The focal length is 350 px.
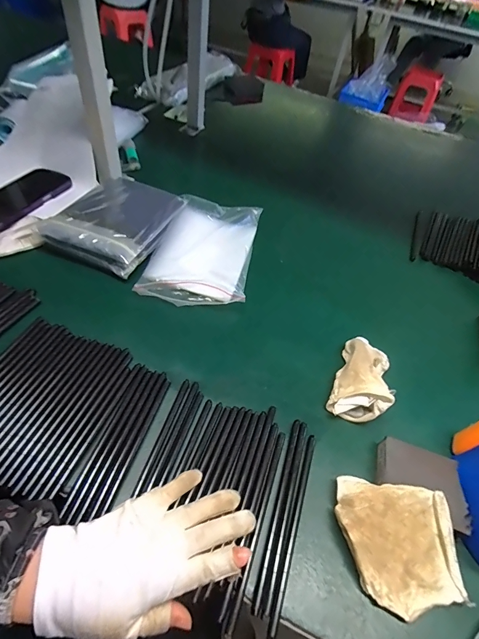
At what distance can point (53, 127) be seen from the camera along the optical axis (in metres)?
0.644

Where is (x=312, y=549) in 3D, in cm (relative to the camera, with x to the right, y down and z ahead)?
(6.7, 21.0, 32.0)

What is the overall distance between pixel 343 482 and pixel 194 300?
0.978 ft

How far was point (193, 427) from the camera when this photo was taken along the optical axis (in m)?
0.375

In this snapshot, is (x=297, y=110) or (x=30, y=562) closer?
(x=30, y=562)

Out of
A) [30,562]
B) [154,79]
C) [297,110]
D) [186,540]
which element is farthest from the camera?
[297,110]

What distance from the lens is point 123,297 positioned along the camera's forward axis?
19.01 inches

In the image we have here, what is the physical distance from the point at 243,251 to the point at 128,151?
36.3cm

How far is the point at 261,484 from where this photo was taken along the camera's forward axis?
1.140ft

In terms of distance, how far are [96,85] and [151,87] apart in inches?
18.24

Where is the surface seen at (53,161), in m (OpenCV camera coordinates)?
(-0.345, -0.292, 0.648)

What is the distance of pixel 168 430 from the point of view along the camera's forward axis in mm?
371

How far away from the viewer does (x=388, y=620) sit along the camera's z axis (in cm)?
29.5

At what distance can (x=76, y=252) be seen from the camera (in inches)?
19.93

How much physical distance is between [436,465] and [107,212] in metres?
0.552

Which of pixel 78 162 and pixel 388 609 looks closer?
pixel 388 609

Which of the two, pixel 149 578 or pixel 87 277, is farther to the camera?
pixel 87 277

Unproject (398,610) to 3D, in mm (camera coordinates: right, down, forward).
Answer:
(132, 243, 293)

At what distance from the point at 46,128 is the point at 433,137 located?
1.042 m

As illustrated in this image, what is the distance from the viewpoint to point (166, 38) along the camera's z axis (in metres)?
0.823

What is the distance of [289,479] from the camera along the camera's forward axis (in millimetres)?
353

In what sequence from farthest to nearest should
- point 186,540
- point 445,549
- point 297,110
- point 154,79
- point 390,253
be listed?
point 297,110, point 154,79, point 390,253, point 445,549, point 186,540

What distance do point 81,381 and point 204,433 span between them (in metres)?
0.153
